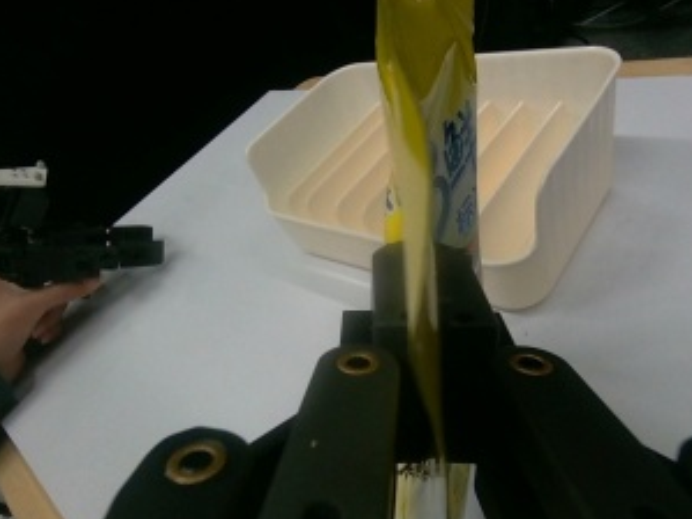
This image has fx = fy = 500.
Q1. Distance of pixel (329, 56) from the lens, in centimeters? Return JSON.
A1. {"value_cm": 163.0}

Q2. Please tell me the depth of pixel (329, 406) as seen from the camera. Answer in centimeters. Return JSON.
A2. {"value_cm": 6.4}

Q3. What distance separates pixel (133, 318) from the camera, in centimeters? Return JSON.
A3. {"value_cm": 45.3}

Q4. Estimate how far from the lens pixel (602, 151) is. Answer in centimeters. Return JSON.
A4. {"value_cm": 28.7}

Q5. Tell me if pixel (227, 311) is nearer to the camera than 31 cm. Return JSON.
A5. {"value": false}

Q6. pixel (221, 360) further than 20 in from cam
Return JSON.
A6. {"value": false}

